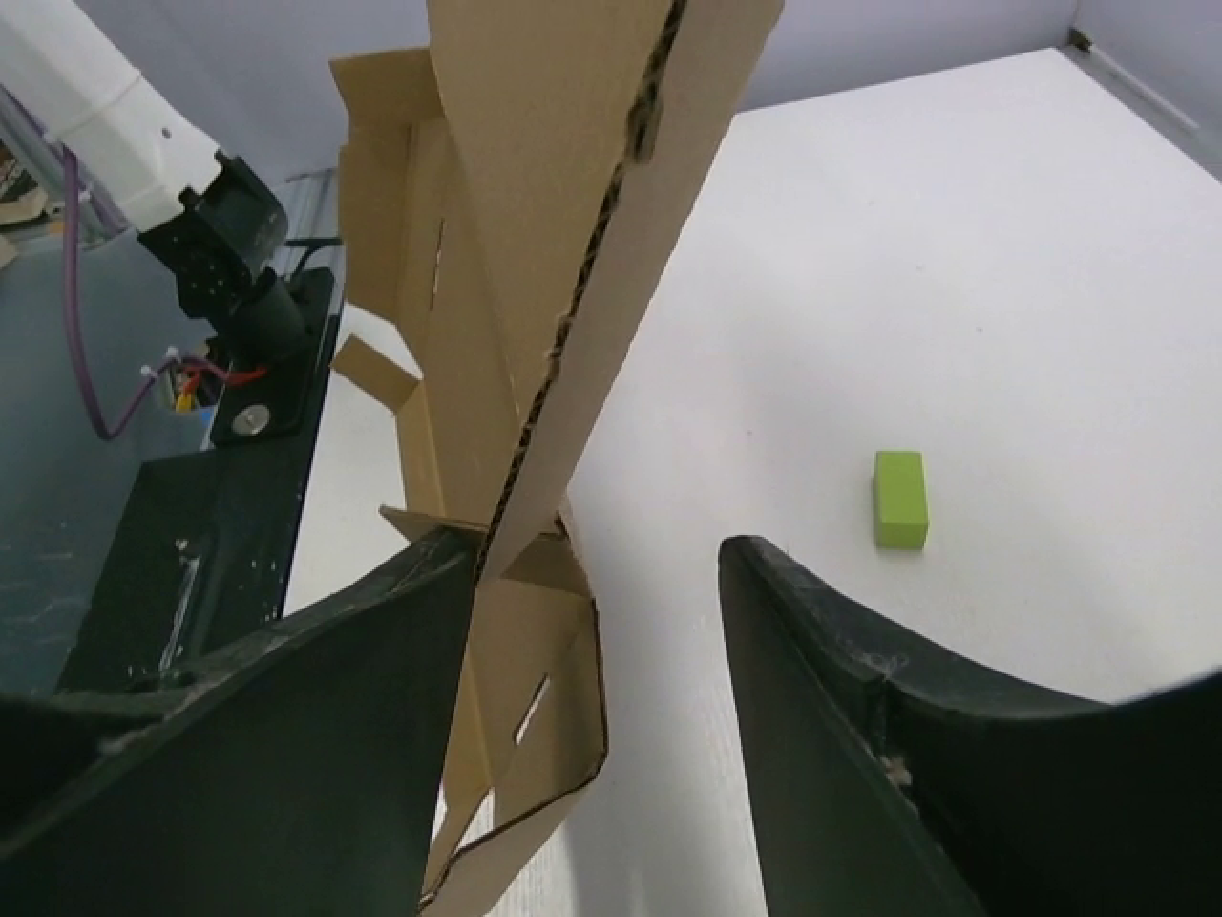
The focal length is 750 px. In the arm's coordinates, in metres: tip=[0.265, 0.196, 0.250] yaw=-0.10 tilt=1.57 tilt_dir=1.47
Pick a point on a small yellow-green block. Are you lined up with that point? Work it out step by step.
Small yellow-green block: at (902, 507)
Where the gripper would land if it went straight down: (686, 846)
Offset right in the image ~ 0.128 m
Offset up in the image ~ 0.155 m
Image right, in the arm's axes = (cos(yaw), sin(yaw)) = (cos(-0.10), sin(-0.10)) = (0.995, -0.100)
Image up, in the arm's axes = (-sin(yaw), cos(yaw)) = (0.100, 0.995)
Move = offset right * image right + offset up * image up = 0.128 * (0.995, -0.100) + 0.155 * (0.100, 0.995) = (0.143, 0.141) m
Target = tip + move = (0.265, 0.196) + (0.143, 0.141) = (0.408, 0.337) m
Length of the move = sqrt(0.143**2 + 0.141**2) = 0.201 m
Lined up (within 0.02 m)? 0.201 >= 0.02, so no
